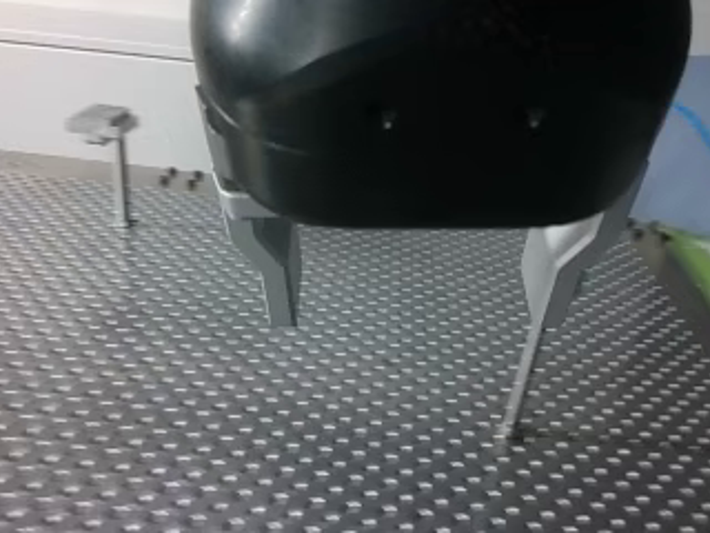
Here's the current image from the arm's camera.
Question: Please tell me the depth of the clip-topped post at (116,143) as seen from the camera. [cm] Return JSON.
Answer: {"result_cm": 60.7}

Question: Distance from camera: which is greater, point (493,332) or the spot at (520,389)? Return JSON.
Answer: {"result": "point (493,332)"}

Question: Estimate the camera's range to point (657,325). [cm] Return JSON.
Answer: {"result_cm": 57.6}

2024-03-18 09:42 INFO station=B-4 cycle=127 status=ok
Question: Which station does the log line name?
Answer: Station B-4

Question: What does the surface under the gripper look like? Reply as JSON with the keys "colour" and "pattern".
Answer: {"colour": "dark grey", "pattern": "a regular grid of small marks"}

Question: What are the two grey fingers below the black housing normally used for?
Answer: Gripping and holding objects

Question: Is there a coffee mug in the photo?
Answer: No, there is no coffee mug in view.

